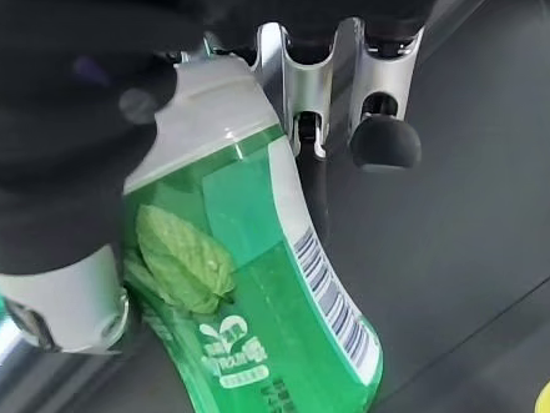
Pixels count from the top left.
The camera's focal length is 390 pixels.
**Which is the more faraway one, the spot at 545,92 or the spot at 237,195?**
The spot at 545,92

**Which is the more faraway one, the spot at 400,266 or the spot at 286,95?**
The spot at 400,266

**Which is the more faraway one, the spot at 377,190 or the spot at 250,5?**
The spot at 377,190

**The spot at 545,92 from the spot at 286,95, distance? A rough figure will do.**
Approx. 0.41 m

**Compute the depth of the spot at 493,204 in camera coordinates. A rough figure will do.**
Approx. 0.44 m

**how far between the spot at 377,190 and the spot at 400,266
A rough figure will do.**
Approx. 0.09 m

